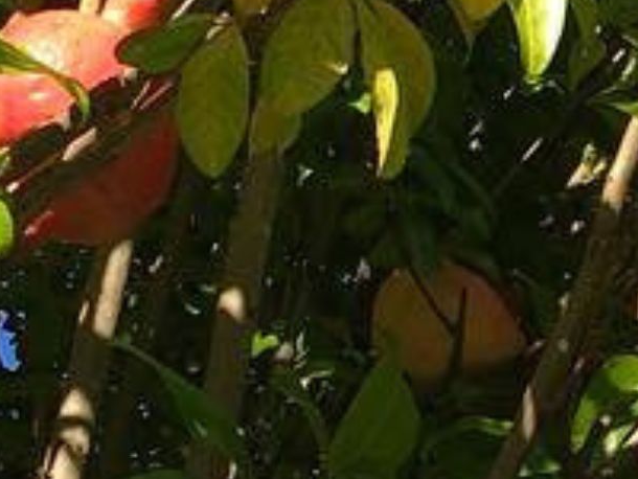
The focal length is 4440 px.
estimated width of the yellow-green leaf at x=394, y=77: 2 cm
viewer distance to the yellow-green leaf at x=394, y=77: 135 cm
the yellow-green leaf at x=394, y=77 measured length: 5 cm
